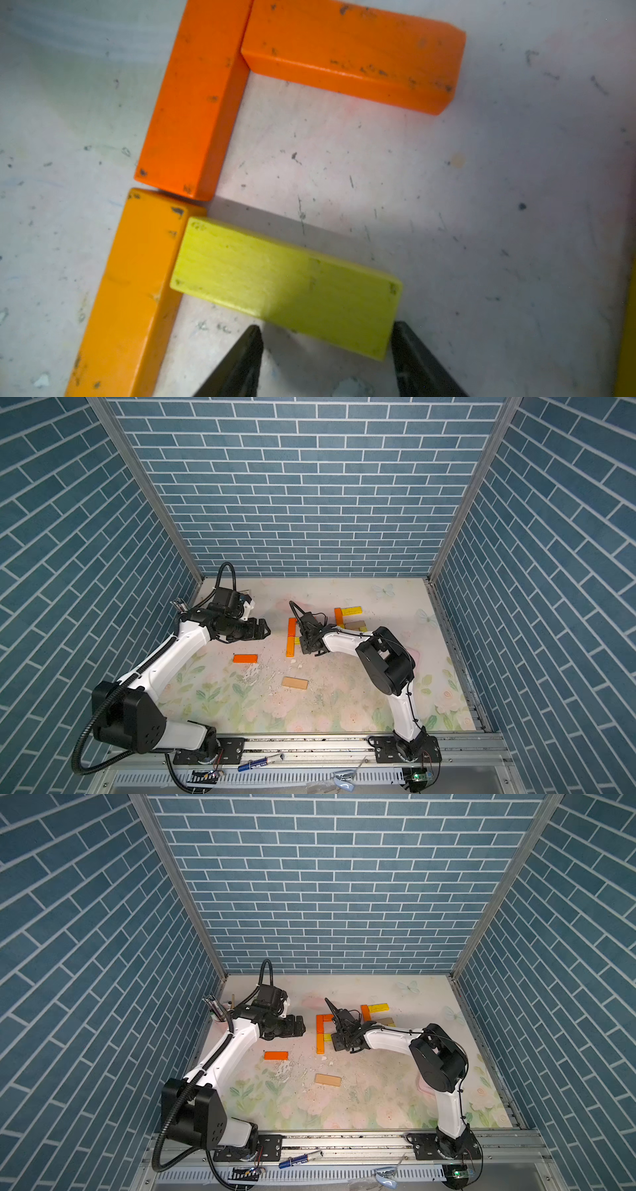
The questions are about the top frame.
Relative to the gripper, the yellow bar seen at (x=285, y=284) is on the left.
